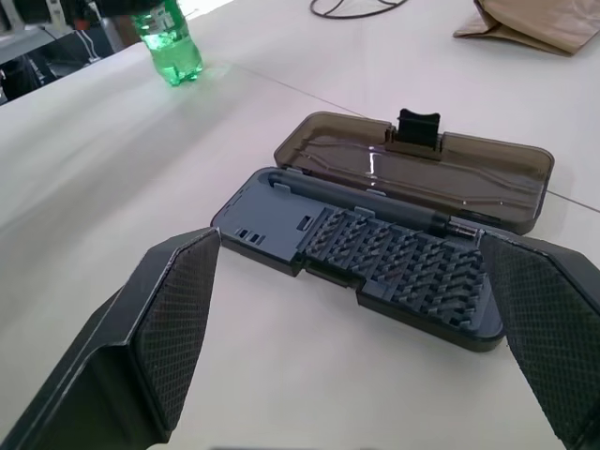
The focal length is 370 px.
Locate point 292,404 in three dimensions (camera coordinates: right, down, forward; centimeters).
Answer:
(-0.2, 9.5, 19.5)

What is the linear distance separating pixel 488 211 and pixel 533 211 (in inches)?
1.09

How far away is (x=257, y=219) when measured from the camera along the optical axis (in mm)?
278

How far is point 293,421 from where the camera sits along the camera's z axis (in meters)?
0.188

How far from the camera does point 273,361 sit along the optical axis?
214 millimetres

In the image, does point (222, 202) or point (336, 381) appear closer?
point (336, 381)

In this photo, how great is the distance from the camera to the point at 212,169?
1.180 feet

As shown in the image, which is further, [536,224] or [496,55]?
[496,55]

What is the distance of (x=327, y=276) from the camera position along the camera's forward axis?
0.782 ft

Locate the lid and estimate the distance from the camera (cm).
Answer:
(422, 170), 29.5 cm

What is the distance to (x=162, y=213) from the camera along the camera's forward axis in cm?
32.8

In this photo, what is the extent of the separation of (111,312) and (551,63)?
46.3 cm

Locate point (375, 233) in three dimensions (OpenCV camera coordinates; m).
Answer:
(0.053, 0.006, 0.244)

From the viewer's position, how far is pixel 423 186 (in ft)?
0.931

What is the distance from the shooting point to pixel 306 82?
1.464 ft

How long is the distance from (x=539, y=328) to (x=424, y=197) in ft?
0.686

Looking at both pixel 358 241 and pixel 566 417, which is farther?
pixel 358 241

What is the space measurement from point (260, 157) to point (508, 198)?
215 millimetres
